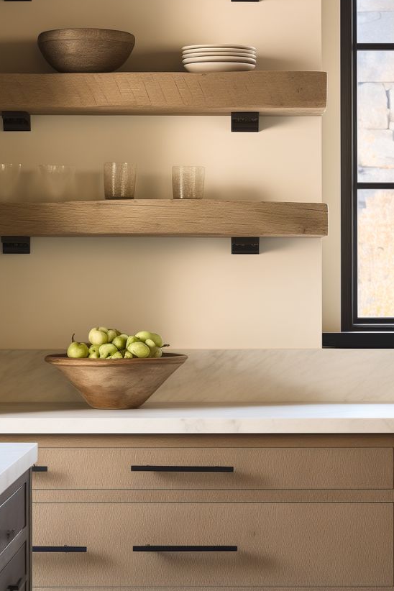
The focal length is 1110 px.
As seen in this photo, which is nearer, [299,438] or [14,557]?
[14,557]

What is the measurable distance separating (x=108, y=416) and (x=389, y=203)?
4.37 ft

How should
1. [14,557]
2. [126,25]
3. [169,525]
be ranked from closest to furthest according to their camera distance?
[14,557] < [169,525] < [126,25]

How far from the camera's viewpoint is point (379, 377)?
3.64 m

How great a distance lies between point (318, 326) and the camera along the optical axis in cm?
360

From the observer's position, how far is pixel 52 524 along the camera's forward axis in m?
3.05

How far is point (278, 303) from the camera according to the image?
360 cm

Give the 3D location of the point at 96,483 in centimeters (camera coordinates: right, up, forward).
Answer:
(-27, -51, 305)

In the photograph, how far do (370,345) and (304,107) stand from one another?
84cm

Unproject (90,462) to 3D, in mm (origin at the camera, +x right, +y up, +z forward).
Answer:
(-288, -454, 3048)

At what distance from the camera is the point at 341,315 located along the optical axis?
3780 millimetres

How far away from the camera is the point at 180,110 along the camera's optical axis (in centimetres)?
344

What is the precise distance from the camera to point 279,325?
361cm

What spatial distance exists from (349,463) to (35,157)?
55.5 inches

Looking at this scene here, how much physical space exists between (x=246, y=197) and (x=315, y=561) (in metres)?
1.17

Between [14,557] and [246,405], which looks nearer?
[14,557]

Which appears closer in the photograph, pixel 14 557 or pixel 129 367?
pixel 14 557

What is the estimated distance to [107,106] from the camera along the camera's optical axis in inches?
134

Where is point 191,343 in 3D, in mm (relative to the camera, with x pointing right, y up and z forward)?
(-17, -154, 3616)

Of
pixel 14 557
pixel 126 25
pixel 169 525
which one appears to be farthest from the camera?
pixel 126 25

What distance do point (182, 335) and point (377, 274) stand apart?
727 millimetres

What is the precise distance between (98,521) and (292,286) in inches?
40.4

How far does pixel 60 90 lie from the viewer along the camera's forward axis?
339cm
